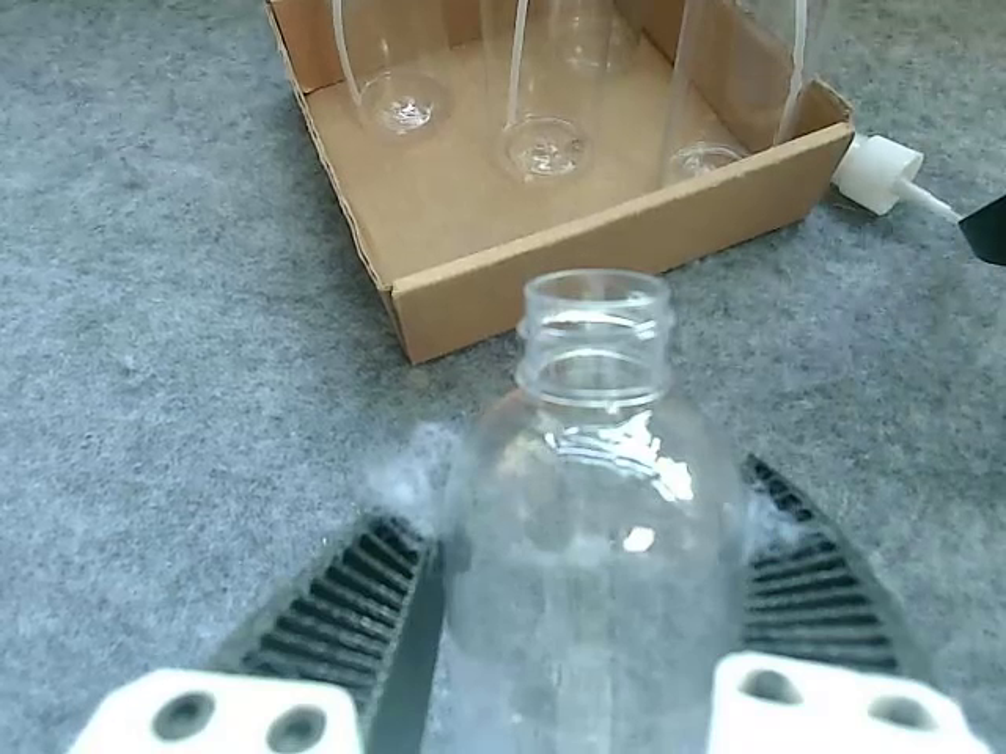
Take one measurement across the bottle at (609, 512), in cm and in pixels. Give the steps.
Physical size ≈ 4.4 cm
Edge pixels: (447, 510), (741, 514)
Apparent size = √((741 - 447)² + (514 - 510)²) = 294 px
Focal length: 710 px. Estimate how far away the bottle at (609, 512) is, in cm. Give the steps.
Distance from the camera = focal length × physical size / apparent size = 710 × 4.4 / 294 = 10.6 cm
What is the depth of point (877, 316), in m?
0.230
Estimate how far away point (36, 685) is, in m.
0.184
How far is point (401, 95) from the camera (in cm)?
28.9
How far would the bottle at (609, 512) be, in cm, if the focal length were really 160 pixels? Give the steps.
Distance from the camera = focal length × physical size / apparent size = 160 × 4.4 / 294 = 2.4 cm
